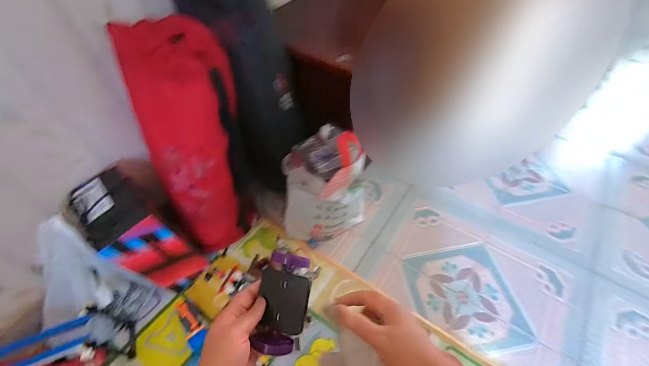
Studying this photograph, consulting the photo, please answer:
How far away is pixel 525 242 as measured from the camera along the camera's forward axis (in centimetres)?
96.7

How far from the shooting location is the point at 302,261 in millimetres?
386

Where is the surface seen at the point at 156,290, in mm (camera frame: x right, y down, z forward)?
(-491, 314, 862)

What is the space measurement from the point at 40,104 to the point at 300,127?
0.574 metres

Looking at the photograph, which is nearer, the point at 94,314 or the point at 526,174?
the point at 94,314

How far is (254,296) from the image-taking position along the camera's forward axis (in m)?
0.390

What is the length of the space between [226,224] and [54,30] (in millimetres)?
534

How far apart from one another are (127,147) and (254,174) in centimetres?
31.6

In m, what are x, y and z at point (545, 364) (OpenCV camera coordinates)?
(0.567, 0.464, 0.756)

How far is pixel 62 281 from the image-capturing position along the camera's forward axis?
2.163 feet

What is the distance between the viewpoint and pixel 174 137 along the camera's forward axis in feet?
2.148

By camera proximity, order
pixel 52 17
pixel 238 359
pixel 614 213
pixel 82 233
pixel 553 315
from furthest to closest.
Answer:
pixel 614 213 > pixel 553 315 > pixel 82 233 > pixel 52 17 > pixel 238 359

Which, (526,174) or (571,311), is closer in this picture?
(571,311)

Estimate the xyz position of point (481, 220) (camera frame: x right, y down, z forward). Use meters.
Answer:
(0.562, 0.135, 1.055)

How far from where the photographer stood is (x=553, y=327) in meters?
0.801

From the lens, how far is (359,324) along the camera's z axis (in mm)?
339

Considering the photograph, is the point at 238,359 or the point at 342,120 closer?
the point at 238,359

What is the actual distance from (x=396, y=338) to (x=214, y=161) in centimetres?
57.9

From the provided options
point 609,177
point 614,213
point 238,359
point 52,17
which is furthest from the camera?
point 609,177

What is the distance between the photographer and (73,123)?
617 mm

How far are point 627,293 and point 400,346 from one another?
0.934 metres

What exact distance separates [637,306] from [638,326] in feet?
0.177

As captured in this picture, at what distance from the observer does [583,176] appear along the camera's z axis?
131.8 cm
